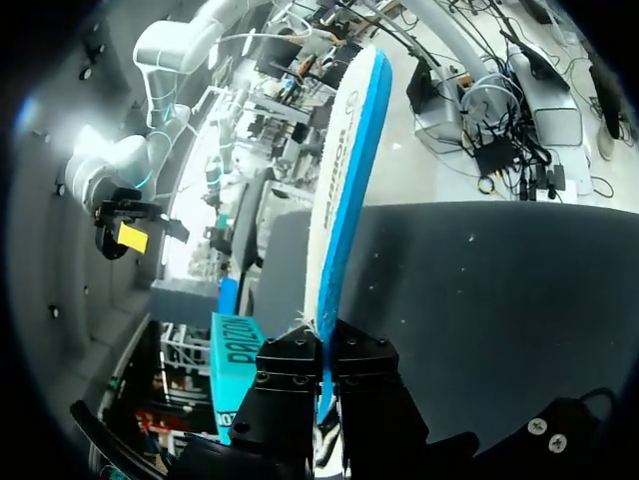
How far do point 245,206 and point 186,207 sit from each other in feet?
12.374

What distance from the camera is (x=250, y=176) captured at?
458.2cm

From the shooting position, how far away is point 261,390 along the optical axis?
0.198ft

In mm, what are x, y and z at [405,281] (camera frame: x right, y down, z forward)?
(87, 38, 218)

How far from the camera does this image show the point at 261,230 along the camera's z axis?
1.311 metres

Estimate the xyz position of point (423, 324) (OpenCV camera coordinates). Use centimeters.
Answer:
(9.7, 7.7, 18.4)

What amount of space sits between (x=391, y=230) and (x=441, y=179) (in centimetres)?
87.4

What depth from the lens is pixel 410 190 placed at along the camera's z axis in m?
1.168

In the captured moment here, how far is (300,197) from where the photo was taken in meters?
1.440

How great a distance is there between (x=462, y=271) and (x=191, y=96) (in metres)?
5.562

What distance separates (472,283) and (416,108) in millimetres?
904

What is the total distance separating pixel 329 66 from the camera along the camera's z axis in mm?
1409

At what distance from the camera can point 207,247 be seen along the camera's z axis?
4.943m

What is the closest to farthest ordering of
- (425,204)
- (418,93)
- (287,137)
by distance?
(425,204)
(418,93)
(287,137)

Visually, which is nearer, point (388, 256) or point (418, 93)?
point (388, 256)

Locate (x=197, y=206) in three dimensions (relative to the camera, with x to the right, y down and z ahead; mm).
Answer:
(-3246, -1007, 4527)

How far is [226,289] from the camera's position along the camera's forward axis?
1380mm

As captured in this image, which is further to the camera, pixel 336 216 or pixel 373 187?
pixel 373 187

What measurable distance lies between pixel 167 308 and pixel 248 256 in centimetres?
104.8

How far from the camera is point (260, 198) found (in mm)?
1295

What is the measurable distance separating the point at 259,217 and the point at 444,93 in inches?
49.05

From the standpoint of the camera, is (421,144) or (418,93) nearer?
(418,93)

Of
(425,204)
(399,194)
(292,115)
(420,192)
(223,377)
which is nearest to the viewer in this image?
(425,204)
